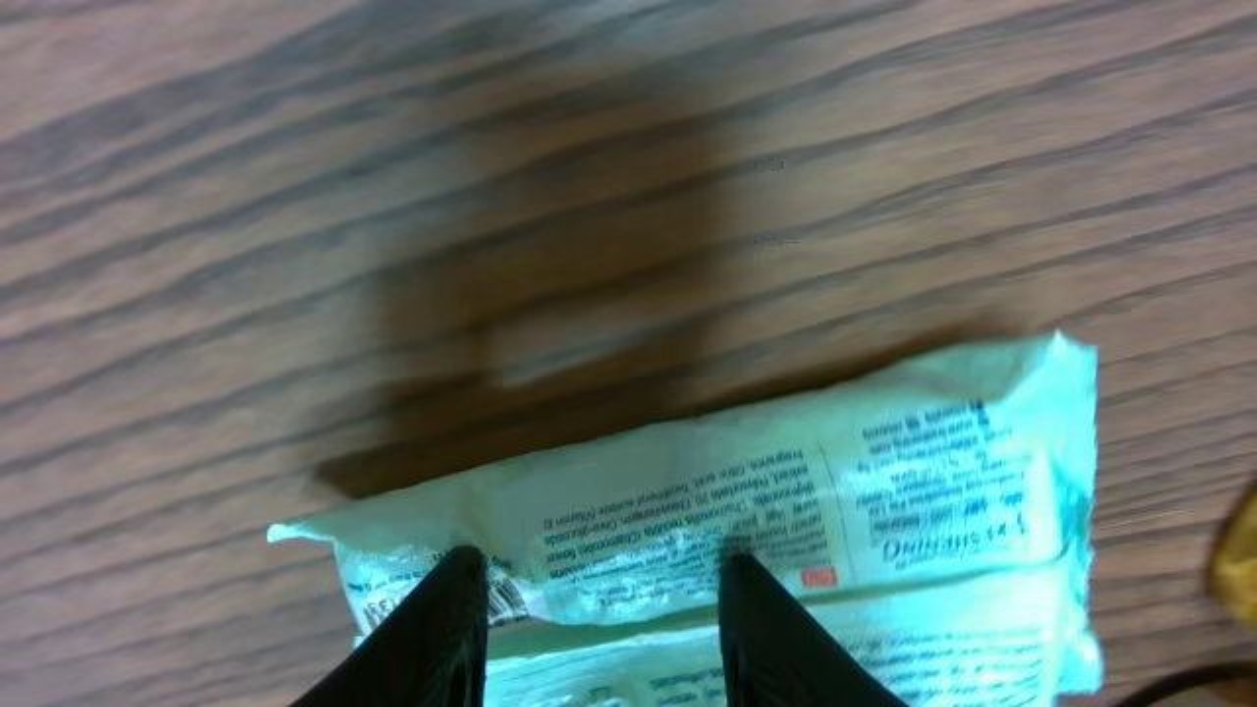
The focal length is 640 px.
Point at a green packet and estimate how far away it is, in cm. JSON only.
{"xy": [896, 482], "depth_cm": 9.4}
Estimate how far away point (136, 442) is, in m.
0.108
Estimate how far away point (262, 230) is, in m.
0.097
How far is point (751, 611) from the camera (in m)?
0.077
